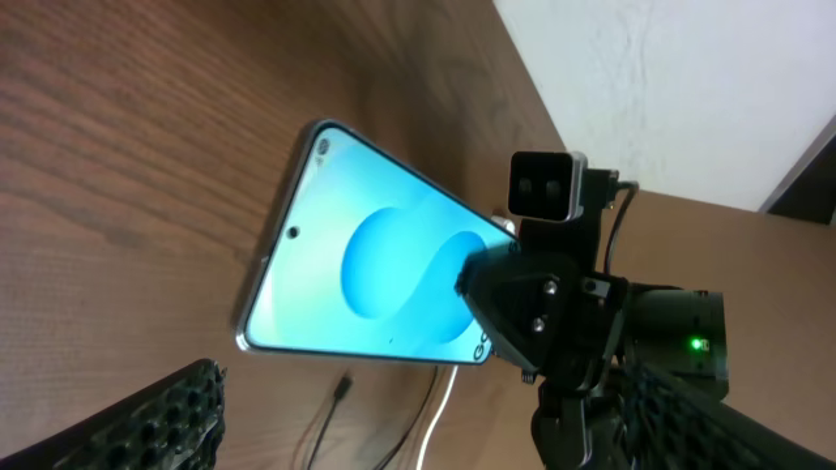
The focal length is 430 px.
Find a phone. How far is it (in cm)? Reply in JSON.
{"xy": [372, 236], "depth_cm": 13.9}
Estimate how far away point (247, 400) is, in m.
0.350
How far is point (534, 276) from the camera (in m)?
0.206
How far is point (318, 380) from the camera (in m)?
0.419
